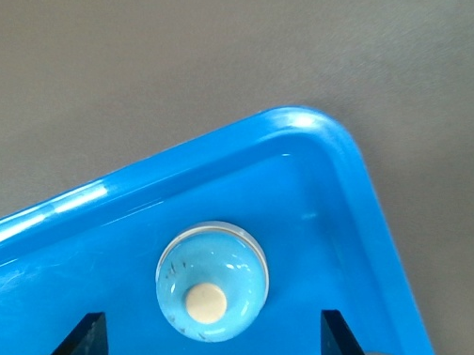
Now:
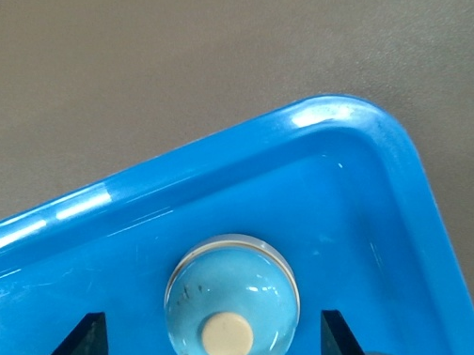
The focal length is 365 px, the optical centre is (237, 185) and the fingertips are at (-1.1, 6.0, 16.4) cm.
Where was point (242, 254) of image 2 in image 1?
[220, 238]
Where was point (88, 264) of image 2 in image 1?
[90, 248]
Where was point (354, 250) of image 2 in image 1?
[314, 235]
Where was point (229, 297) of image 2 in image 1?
[207, 271]
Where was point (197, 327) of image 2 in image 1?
[181, 296]
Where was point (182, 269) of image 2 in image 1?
[170, 249]
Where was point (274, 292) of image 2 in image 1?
[246, 269]
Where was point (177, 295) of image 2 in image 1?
[166, 270]
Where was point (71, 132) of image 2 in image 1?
[74, 136]
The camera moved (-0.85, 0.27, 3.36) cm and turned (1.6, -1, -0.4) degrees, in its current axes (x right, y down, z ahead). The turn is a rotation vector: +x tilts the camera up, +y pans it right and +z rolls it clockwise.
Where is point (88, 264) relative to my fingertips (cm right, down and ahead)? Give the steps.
Match in image 1: (90, 248)
Lens distortion: small
Without the rotation = (90, 248) rotated by (-1.6, 1, 0.4) degrees = (96, 257)
Disparity in x = 96 - 88 = 8 px, too small to triangulate
Depth: about 18.7 cm
Right of the camera = (x - centre x) * depth / focal length = (88 - 237) * 18.7 / 365 = -7.6 cm
Down from the camera = (y - centre y) * depth / focal length = (264 - 185) * 18.7 / 365 = 4.0 cm
From the fingertips = (right, down, depth) - fingertips = (-7.6, 4.0, 18.7) - (-1.1, 6.0, 16.4) = (-6.5, -2.0, 2.3) cm
Is that point where the fingertips would close? no
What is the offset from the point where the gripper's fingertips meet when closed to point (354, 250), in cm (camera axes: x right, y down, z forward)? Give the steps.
Match in image 1: (314, 235)
Lens distortion: small
Without the rotation = (314, 235) rotated by (-1.6, 1, 0.4) degrees = (321, 246)
Disparity in x = 321 - 354 = -33 px
Pixels from centre = 321 - 237 = 84 px
Depth = (focal length * move right - pixels from centre * move ahead) / disparity = (365 * (-0.85) - 84 * 3.36) / (-33) = (-310.25 - 282.24) / (-33) = -592.49 / (-33) = 18.0 cm
Right of the camera = (x - centre x) * depth / focal length = (354 - 237) * 18.0 / 365 = 5.8 cm
Down from the camera = (y - centre y) * depth / focal length = (250 - 185) * 18.0 / 365 = 3.2 cm
From the fingertips = (right, down, depth) - fingertips = (5.8, 3.2, 18.0) - (-1.1, 6.0, 16.4) = (6.9, -2.8, 1.6) cm
Is that point where the fingertips would close? no
